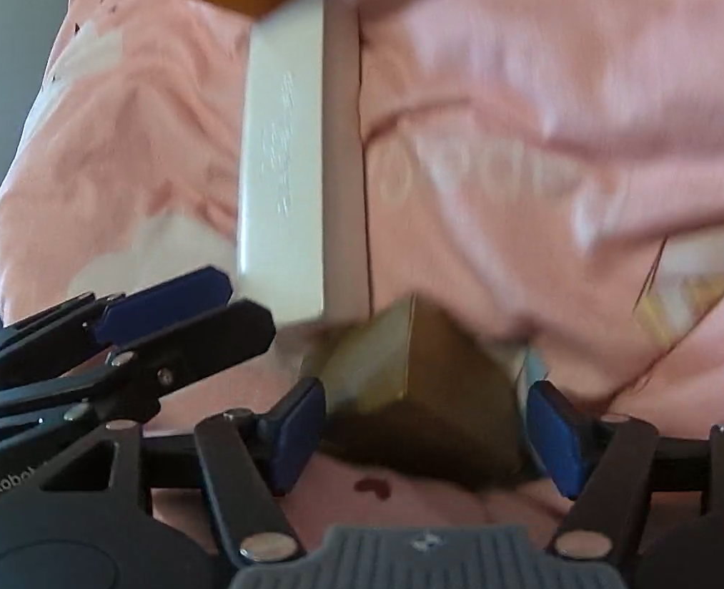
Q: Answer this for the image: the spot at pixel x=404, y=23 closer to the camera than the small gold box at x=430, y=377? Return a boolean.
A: false
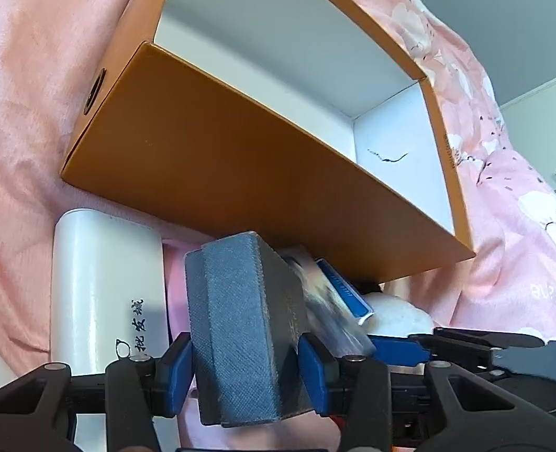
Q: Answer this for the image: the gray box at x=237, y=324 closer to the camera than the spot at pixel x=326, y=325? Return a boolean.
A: true
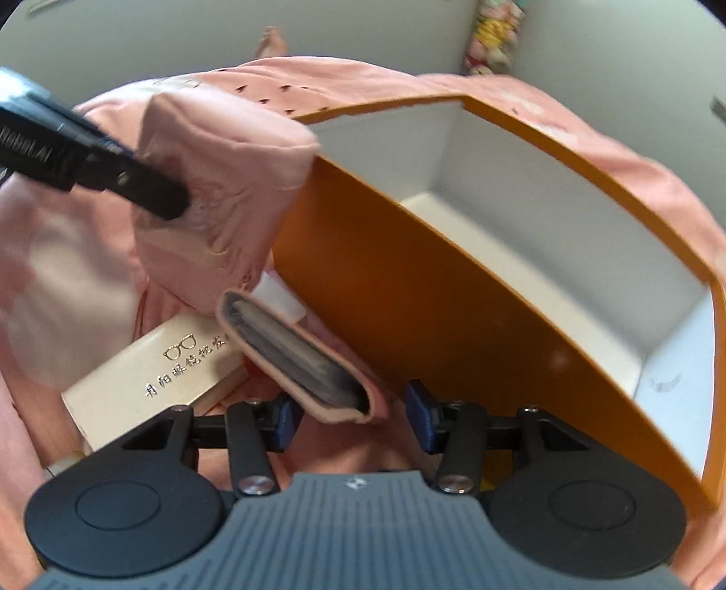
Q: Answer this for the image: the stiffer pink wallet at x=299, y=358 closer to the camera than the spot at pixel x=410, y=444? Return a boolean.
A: true
